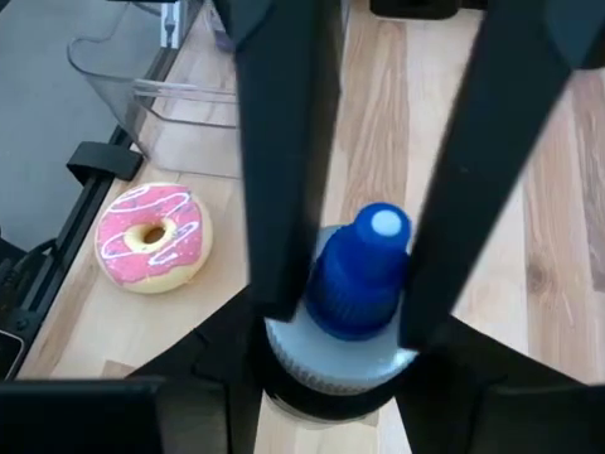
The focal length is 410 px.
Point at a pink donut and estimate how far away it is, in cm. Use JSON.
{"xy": [150, 266], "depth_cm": 26.7}
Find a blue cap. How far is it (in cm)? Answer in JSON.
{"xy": [354, 285], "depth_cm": 6.5}
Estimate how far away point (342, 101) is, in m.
0.365
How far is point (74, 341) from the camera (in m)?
0.276
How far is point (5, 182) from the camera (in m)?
1.421
